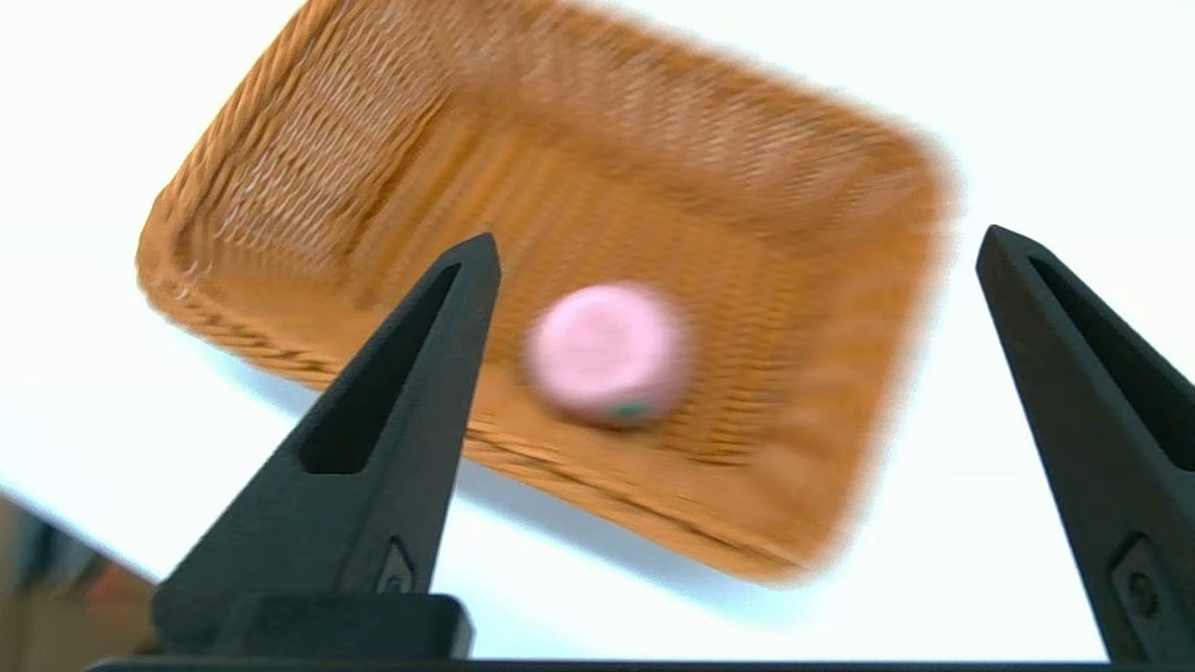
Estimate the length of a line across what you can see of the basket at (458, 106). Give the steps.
True span ≈ 31.4 cm
Opposite edges: (230, 99), (889, 383)
Span in pixels = √((889 - 230)² + (383 - 99)²) = 718 px
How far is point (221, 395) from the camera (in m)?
0.34
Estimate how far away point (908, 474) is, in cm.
36.6
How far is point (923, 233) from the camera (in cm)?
32.2
